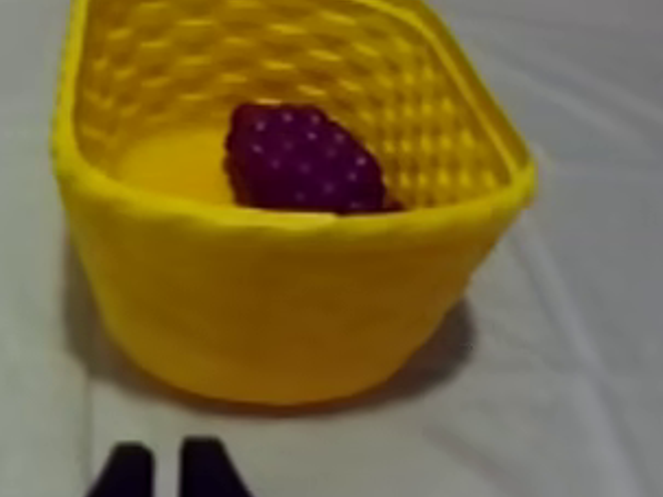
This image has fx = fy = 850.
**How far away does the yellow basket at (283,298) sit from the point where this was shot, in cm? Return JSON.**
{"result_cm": 28.1}

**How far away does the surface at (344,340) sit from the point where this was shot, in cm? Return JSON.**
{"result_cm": 30.7}

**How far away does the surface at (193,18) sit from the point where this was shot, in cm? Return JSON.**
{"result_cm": 42.0}

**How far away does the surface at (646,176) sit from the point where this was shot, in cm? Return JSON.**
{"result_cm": 53.0}

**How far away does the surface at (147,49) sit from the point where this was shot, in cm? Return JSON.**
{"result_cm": 41.4}

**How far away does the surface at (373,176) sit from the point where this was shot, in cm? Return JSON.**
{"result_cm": 40.1}

